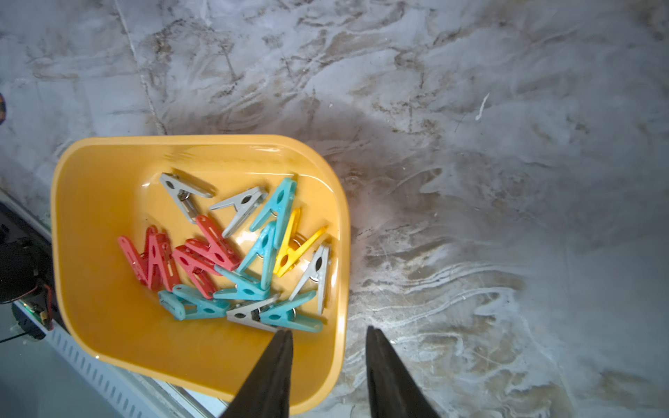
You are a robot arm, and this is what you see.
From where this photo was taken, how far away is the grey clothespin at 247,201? 208 millimeters.
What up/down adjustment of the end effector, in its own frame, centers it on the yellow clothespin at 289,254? The gripper should go 33 millimeters down.
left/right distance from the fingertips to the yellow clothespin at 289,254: Estimate: 35 millimeters to the left.
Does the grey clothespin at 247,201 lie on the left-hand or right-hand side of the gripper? Left, judging by the image.
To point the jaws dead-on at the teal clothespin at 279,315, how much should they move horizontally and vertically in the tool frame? It's 45 millimeters to the left and 82 millimeters down in the gripper's frame.
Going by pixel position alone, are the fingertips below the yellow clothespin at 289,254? Yes.
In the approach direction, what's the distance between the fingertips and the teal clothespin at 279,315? The teal clothespin at 279,315 is 81 millimeters ahead.
